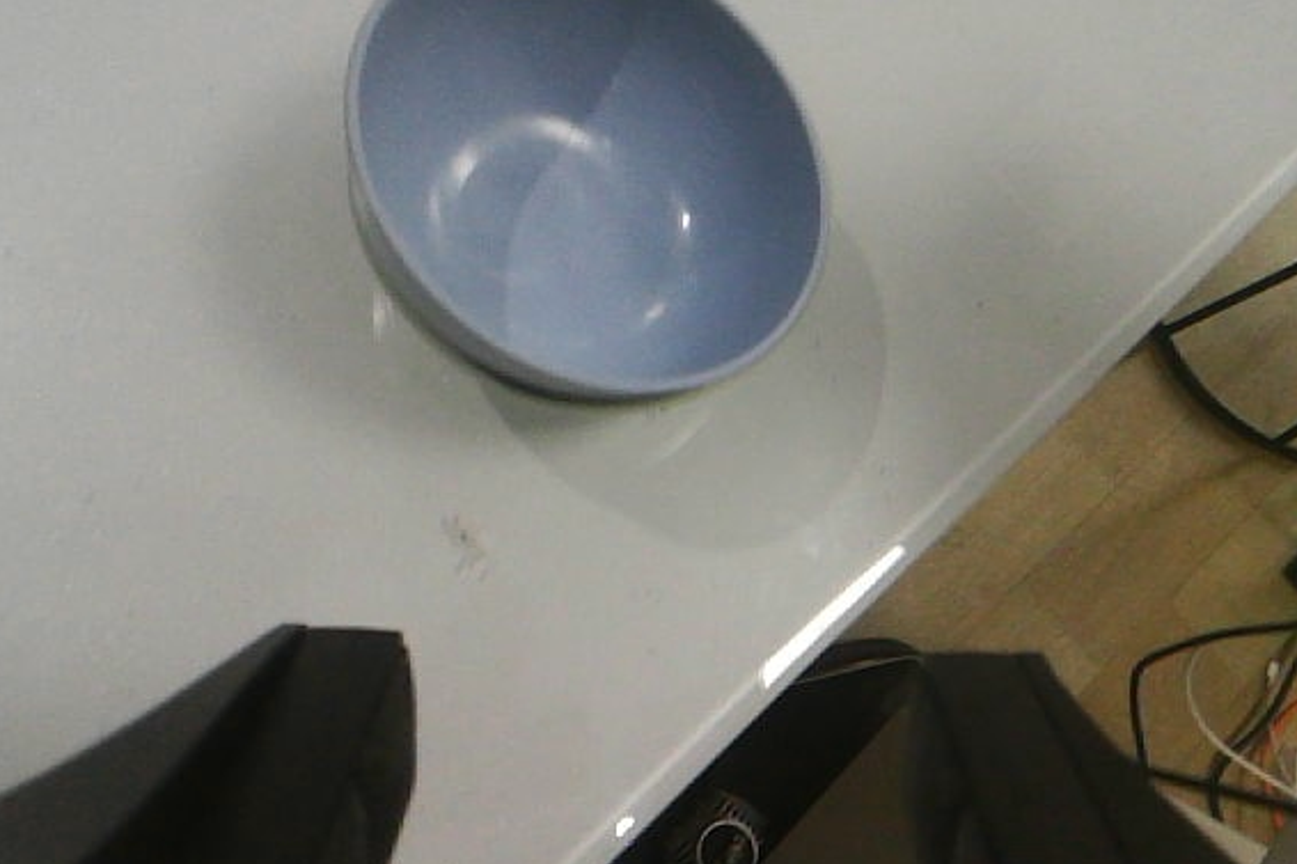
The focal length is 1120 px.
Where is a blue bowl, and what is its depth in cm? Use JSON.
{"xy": [590, 200], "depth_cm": 36.7}
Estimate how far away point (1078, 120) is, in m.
0.417
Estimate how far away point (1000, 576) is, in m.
1.242
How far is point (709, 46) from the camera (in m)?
0.334
